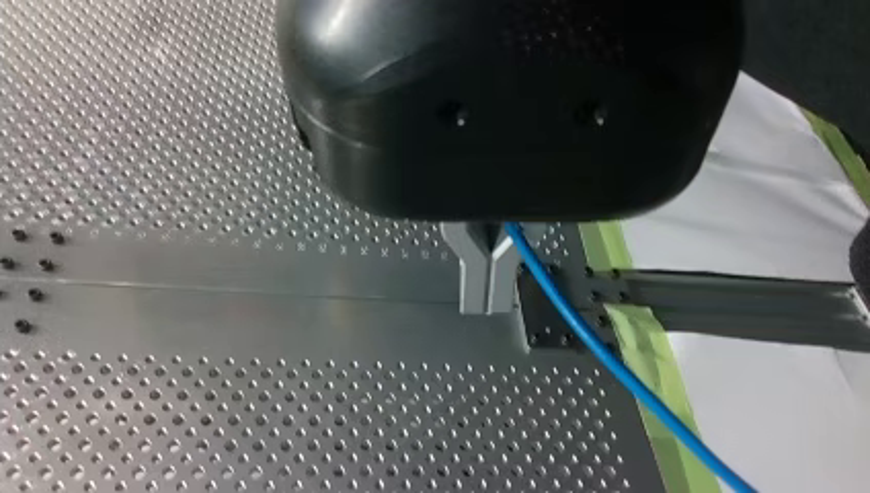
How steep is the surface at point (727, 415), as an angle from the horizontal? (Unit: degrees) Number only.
1
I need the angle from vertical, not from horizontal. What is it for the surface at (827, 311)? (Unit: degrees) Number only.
90
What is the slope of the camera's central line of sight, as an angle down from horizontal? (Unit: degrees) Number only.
49
